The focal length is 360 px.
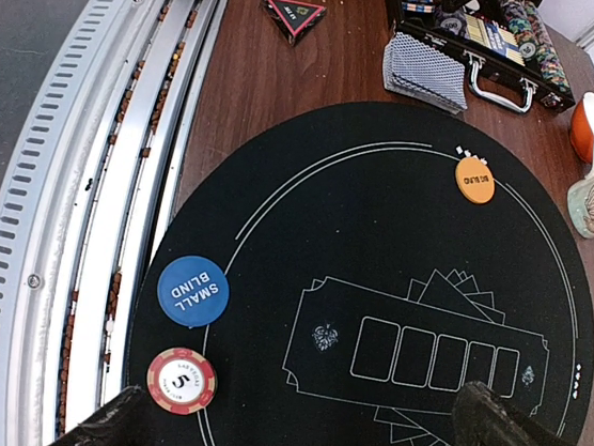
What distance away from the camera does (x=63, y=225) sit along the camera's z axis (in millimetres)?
225

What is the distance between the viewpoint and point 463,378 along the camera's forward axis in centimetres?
26.8

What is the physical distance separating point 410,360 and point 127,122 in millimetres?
291

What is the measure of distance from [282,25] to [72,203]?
0.25 metres

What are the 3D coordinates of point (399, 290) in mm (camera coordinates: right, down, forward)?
(80, 53, 275)

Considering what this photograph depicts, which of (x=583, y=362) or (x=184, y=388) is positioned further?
(x=583, y=362)

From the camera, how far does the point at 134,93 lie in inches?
10.52

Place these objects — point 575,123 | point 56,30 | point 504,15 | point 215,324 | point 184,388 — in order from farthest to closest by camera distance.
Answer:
1. point 504,15
2. point 575,123
3. point 56,30
4. point 215,324
5. point 184,388

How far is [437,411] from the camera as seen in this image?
0.26 metres

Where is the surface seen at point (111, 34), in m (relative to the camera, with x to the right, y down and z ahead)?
(-0.172, -0.173, 0.275)

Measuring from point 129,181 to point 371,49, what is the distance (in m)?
0.27

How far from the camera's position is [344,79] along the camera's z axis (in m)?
0.32

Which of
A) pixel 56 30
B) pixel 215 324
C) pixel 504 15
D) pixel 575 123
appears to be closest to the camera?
pixel 215 324

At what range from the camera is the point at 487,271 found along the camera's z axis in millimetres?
303

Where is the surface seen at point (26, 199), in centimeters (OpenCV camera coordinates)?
(-20.4, -1.7, 22.0)

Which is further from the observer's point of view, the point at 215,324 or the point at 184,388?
the point at 215,324

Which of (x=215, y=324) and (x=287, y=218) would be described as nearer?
(x=215, y=324)

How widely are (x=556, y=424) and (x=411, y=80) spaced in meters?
0.39

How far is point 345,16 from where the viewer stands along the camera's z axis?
0.35 meters

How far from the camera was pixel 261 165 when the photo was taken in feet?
0.90

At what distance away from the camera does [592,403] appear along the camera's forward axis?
0.30 m

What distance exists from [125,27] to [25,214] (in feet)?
0.63

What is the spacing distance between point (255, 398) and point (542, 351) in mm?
287
